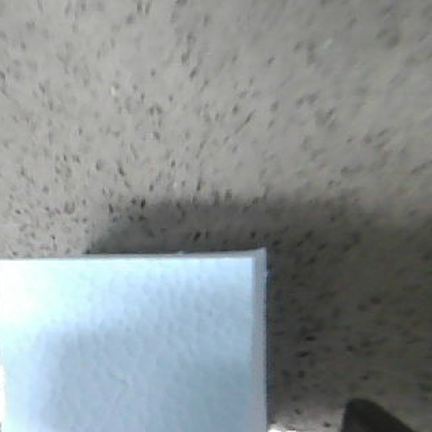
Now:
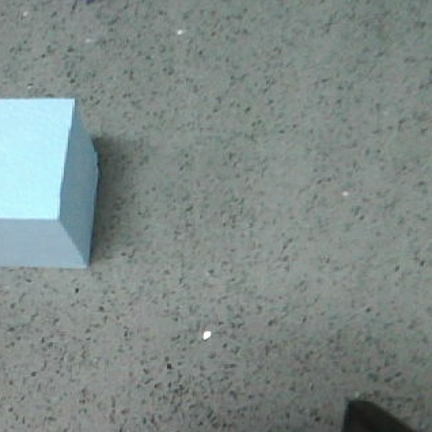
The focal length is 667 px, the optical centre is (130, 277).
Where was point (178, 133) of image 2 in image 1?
[417, 181]
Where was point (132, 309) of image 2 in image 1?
out of view
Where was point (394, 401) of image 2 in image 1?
out of view
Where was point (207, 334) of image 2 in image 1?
out of view
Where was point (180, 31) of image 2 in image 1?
out of view
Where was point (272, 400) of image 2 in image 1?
out of view
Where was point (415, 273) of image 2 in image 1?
out of view
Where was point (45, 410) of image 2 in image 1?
out of view
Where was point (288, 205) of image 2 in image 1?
out of view
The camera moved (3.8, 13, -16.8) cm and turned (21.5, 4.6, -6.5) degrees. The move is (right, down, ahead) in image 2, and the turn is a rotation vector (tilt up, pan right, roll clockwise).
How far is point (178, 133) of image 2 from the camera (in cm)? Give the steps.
In image 1: (417, 181)
Lens distortion: small
With the camera's turn undone = (417, 181) rotated by (-21.5, -4.6, 6.5) degrees = (356, 464)
Parallax in y = 464 - 133 = 331 px
Pixels from centre = 464 - 277 = 187 px
Depth = (focal length × move down - pixels from centre × move ahead) / parallax = (667 × 13 - 187 × (-16.8)) / 331 = (8671 - (-3141.6)) / 331 = 11812.6 / 331 = 35.7 cm
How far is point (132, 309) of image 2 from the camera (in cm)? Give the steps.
In image 1: out of view, so can't triangulate
Depth by eye ≈ 32.7 cm
